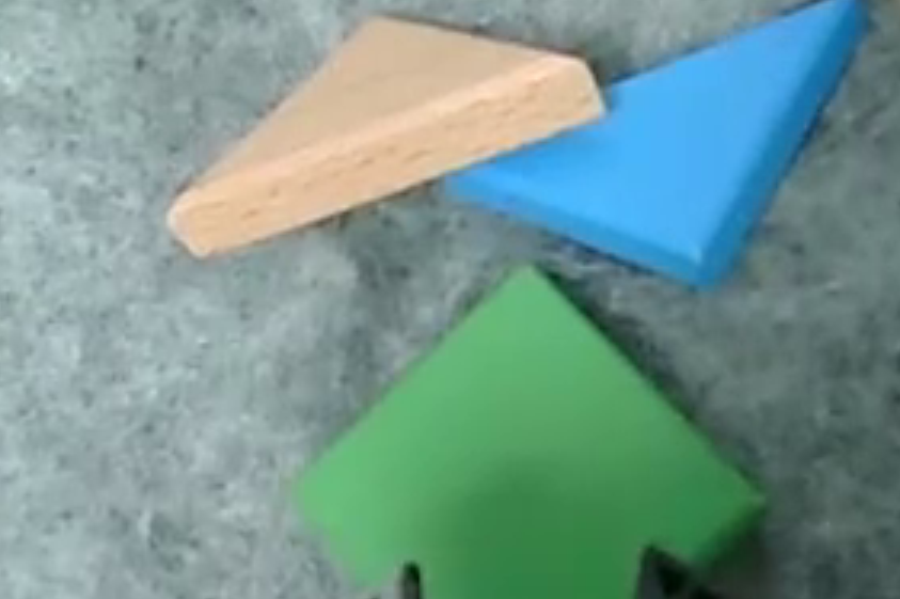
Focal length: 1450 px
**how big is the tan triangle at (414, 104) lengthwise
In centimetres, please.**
Approximately 3.6 centimeters.

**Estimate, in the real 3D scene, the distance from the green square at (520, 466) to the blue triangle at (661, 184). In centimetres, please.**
Approximately 2.9 centimeters.

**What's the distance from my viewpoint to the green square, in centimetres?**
Approximately 13.6 centimeters.

